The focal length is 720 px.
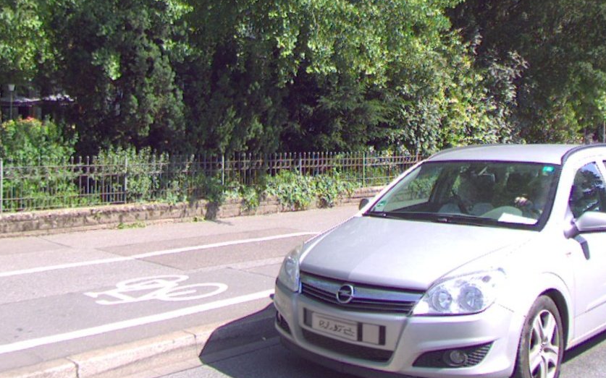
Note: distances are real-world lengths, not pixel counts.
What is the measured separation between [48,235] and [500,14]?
15906 mm

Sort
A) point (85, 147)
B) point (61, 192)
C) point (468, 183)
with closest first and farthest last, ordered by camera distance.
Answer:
point (468, 183) → point (61, 192) → point (85, 147)

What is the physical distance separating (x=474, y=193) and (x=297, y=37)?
5.03 metres

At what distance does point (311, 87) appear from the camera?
54.7ft

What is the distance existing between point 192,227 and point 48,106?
3810mm

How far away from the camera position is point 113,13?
1081 centimetres

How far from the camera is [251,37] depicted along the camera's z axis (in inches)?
480

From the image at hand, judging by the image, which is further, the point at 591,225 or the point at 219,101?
the point at 219,101

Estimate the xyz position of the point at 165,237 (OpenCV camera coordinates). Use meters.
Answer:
(-1.81, 0.62, 9.33)

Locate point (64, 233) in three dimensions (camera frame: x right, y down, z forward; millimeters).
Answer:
(-3180, 591, 9306)

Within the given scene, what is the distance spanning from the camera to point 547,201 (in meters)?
5.36

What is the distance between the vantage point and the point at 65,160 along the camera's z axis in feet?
34.3

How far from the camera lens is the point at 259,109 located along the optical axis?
1243 centimetres

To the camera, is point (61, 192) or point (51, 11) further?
point (51, 11)

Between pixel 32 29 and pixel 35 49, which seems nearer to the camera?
pixel 32 29

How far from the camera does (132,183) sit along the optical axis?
10.4m

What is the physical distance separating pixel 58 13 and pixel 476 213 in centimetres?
763

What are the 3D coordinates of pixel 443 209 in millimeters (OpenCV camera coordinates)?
(1007, 132, 5562)

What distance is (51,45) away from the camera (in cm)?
1138

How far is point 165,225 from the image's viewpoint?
10.5 m

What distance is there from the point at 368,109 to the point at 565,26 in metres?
9.96

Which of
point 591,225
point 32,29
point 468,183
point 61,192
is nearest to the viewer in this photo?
point 591,225

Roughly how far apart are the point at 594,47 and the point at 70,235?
16755mm
